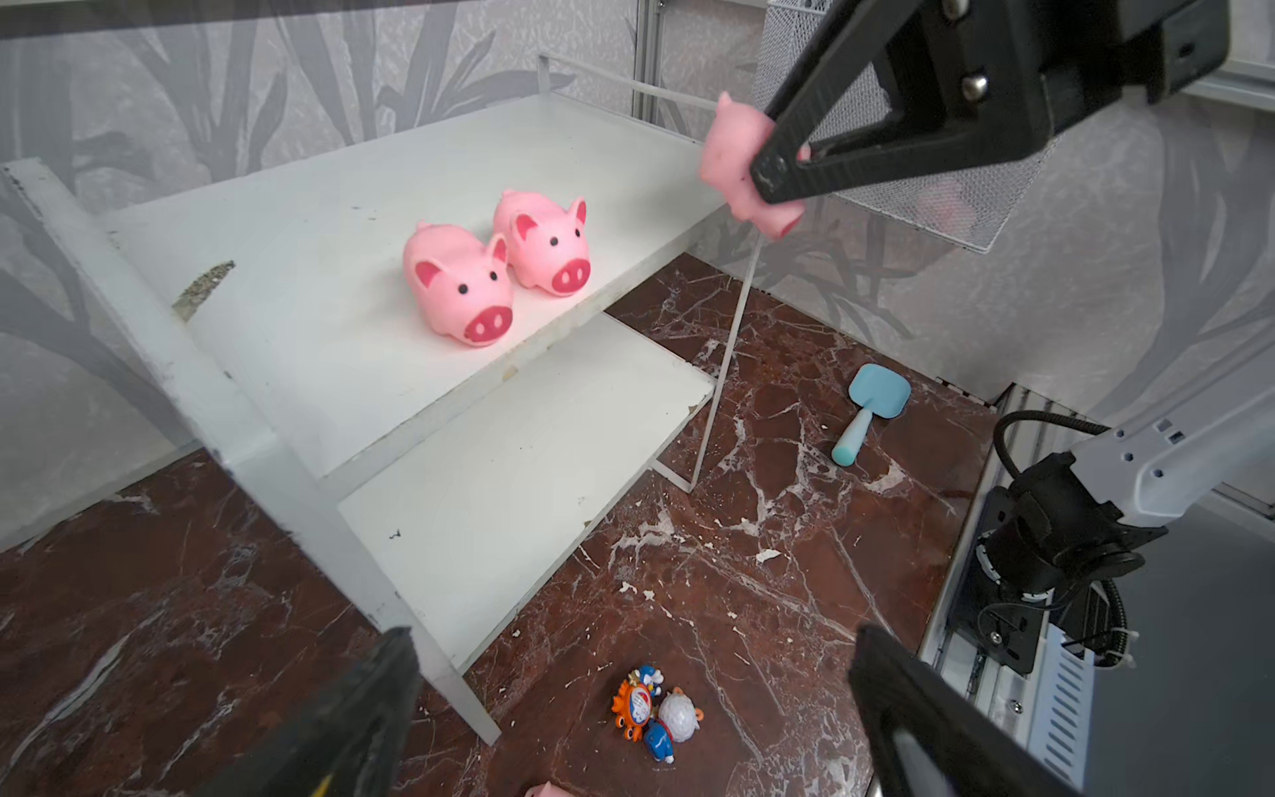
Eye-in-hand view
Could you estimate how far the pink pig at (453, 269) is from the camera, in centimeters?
14.4
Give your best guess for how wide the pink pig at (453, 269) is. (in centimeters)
3.2
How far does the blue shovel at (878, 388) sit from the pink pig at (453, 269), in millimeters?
628
